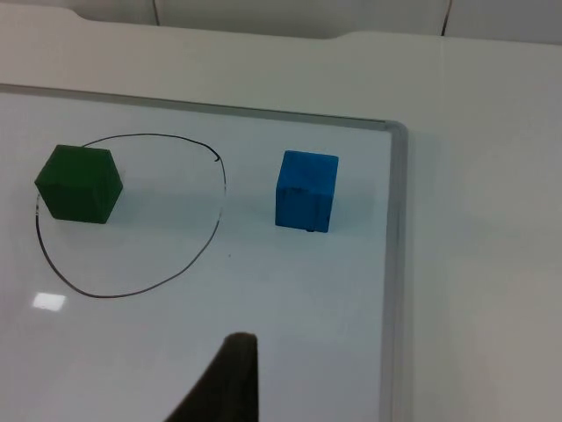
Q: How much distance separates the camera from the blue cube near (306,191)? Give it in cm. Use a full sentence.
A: From where the picture was taken, the blue cube near (306,191) is about 45.5 centimetres away.
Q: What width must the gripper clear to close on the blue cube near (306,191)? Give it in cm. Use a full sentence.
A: Measured across, the blue cube near (306,191) comes to 5.0 centimetres.
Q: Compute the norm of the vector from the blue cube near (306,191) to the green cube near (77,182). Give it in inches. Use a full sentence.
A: Taking depth into account, the blue cube near (306,191) and the green cube near (77,182) are 7.7 inches apart.
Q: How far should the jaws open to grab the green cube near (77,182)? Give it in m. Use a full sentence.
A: The real-world width of the green cube near (77,182) is close to 0.078 metres.
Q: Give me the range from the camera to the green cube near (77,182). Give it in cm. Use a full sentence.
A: The green cube near (77,182) is at a depth of 46.1 centimetres.
